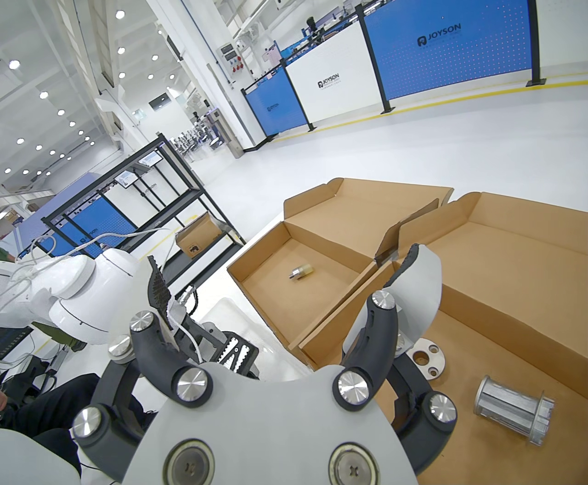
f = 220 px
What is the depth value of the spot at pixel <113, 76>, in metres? Approximately 3.769 m.
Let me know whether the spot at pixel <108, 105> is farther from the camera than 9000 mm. no
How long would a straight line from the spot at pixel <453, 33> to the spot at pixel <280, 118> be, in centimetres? Looks like 267.5 cm.
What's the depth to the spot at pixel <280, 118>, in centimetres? It's roughly 401.1 cm from the lens.
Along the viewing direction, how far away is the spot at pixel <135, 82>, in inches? Around 170.1 in.
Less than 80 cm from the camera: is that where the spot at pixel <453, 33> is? no
